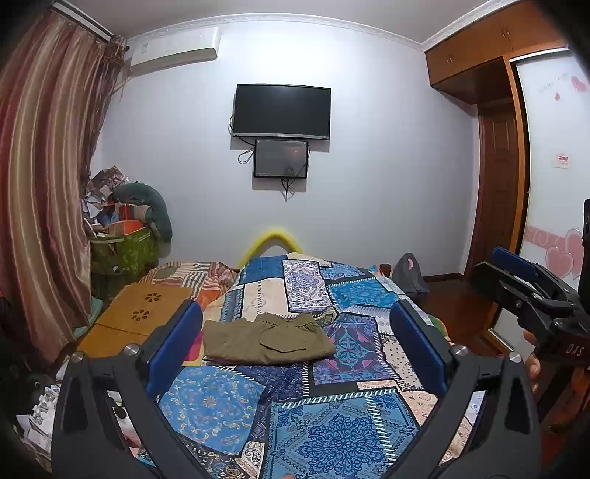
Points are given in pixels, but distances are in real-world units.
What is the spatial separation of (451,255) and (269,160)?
213.1 centimetres

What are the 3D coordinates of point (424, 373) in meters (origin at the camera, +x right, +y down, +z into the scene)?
(0.058, 0.061, 0.077)

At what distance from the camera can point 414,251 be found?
79.36 inches

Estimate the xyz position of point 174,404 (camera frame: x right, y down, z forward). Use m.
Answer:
(-0.235, 0.322, 0.299)

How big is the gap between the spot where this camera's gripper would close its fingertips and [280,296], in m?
0.74

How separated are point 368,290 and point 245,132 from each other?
137.3 centimetres

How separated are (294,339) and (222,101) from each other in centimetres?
174.6

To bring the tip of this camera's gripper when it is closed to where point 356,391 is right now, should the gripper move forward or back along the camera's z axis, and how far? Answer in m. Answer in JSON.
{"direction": "forward", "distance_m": 0.230}

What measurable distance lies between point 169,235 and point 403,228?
2.06m

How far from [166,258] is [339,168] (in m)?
1.66

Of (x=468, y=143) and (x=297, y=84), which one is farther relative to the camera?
(x=468, y=143)

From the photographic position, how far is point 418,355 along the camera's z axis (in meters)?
0.09

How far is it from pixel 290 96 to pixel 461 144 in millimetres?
1826

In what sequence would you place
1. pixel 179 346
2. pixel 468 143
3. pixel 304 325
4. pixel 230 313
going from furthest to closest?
pixel 468 143 > pixel 230 313 > pixel 304 325 > pixel 179 346

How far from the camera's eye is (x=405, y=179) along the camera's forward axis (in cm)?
181.5

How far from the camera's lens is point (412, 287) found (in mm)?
1675

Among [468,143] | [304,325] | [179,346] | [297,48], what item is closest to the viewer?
[179,346]

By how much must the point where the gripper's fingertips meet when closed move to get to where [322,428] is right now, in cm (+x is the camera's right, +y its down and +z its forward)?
(4.4, 28.8, 14.8)

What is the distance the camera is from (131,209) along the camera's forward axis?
140.4 centimetres

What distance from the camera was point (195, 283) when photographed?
1057 mm

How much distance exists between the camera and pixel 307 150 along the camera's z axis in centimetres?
160.8

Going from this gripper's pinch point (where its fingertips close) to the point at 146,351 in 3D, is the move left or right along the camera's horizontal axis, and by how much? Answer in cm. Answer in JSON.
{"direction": "left", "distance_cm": 6.2}

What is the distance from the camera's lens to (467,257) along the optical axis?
2.04 metres

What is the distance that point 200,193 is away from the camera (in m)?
1.67

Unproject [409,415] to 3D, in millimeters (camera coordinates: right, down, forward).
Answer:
(205, 323, 275)

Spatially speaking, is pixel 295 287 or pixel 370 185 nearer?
pixel 295 287
